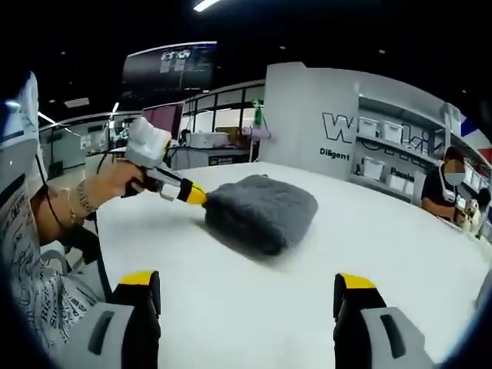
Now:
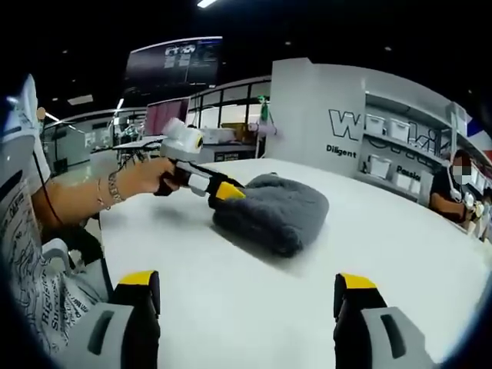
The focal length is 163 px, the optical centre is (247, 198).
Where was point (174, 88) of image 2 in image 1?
[170, 93]
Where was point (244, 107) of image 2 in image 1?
[238, 111]
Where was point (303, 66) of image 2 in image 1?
[297, 70]
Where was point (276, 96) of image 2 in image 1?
[270, 100]
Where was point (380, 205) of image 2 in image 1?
[372, 206]
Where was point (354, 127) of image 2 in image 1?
[347, 130]
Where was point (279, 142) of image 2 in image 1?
[273, 146]
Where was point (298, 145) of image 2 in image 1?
[292, 149]
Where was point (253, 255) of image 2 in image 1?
[243, 255]
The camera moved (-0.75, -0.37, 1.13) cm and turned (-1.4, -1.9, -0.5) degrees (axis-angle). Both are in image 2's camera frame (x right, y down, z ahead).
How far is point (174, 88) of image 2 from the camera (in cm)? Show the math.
In image 1: (170, 93)
Lens distortion: too large to triangulate
Depth ≈ 67.7 cm
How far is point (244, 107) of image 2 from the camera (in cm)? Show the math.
In image 1: (238, 111)
Lens distortion: too large to triangulate
Depth ≈ 368.9 cm
